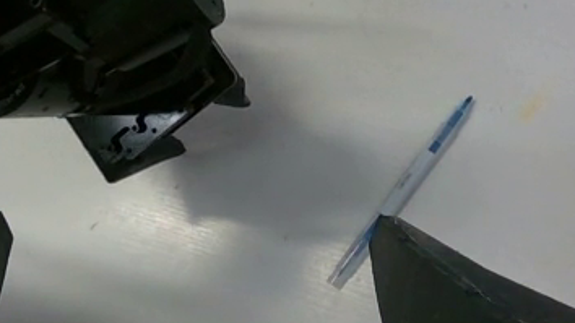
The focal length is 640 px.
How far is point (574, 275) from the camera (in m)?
0.34
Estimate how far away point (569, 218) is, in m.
0.35
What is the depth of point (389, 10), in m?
0.43
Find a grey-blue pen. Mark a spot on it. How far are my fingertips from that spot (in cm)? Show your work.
Where the fingertips would meet: pixel (185, 230), depth ≈ 14.9 cm
Grey-blue pen: pixel (403, 189), depth ≈ 39.1 cm
Forward = object depth − fingertip depth = 39.1 − 14.9 = 24.2 cm
Right of the fingertips ≈ 12.4 cm
Down from the fingertips ≈ 0.6 cm
Total distance = √(forward² + right² + down²) = √(24.2² + 12.4² + 0.6²) = 27.2 cm
